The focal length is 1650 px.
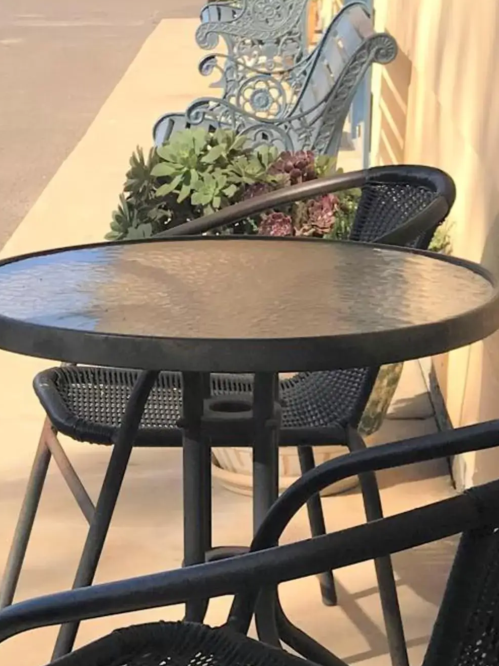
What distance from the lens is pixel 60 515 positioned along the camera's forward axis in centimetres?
387

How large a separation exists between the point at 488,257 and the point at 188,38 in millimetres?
12762

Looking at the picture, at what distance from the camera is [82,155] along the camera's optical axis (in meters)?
9.00

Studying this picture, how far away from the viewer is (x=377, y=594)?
3.50 metres

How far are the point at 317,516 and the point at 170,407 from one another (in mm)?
409

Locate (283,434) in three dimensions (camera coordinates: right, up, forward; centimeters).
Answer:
(6, -18, 284)

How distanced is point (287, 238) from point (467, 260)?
13.9 inches

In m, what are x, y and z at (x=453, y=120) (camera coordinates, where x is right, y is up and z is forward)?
(0.55, 0.57, 4.43)

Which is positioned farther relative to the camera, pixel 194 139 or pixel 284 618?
pixel 194 139

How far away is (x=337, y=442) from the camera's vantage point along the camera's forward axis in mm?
2917

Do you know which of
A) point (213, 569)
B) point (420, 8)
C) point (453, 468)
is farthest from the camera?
point (420, 8)

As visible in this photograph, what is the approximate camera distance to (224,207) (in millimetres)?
4151

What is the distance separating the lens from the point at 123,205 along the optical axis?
4452mm

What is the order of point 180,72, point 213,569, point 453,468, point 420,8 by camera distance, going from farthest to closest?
point 180,72
point 420,8
point 453,468
point 213,569

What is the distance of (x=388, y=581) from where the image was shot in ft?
9.25

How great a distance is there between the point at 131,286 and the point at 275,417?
1.05ft

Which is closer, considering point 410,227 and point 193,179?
point 410,227

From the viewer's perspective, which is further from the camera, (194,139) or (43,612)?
(194,139)

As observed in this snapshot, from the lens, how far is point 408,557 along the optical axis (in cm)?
364

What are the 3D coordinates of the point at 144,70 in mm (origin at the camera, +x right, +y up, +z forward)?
(-850, 2125, 13399)

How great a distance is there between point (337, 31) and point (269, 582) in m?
4.94

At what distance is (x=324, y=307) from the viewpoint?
95.6 inches

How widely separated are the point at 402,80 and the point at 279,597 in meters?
3.29
